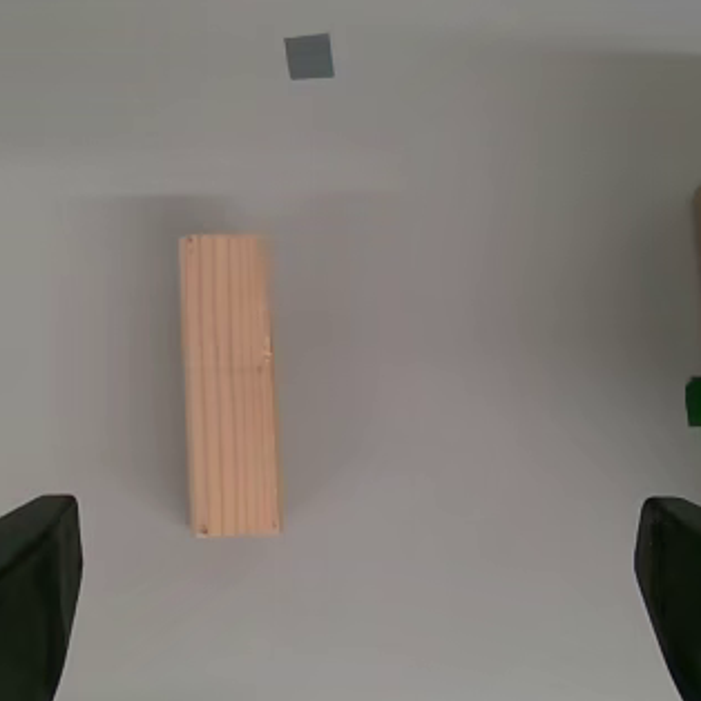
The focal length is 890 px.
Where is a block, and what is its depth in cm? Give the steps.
Location: (235, 476)
Endpoints: (224, 234), (237, 535)
Apparent span = √((237 − 224)² + (535 − 234)²) = 301 px
Real span ≈ 12.3 cm
Distance from the camera = focal length × real span / apparent span = 890 × 12.3 / 301 = 36.4 cm
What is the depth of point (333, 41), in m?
0.440
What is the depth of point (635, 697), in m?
0.417
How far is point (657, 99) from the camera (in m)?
0.450
